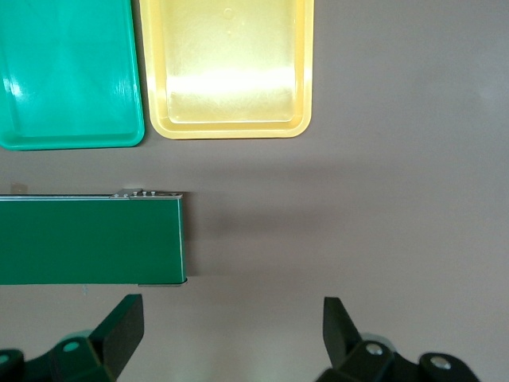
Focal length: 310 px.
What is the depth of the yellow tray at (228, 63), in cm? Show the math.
Physical size ~ 26.3 cm
Opposite edges: (146, 69), (311, 69)
Size in the image = 311 - 146 = 165 px
Depth = focal length * physical size / size in the image = 310 * 26.3 / 165 = 49.4 cm
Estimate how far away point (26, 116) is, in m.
0.523
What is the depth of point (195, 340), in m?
0.627
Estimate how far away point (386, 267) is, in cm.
59.4
